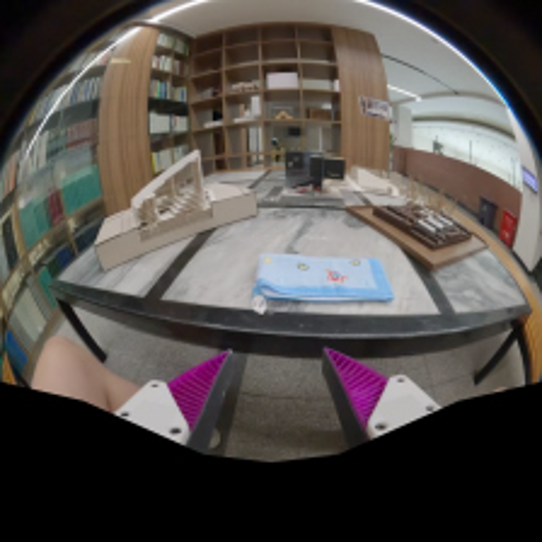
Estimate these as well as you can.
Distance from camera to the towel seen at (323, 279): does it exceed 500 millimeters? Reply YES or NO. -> NO
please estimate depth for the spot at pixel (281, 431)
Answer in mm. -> 517
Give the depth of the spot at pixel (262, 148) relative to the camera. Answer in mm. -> 2736
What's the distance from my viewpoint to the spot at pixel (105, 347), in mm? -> 789
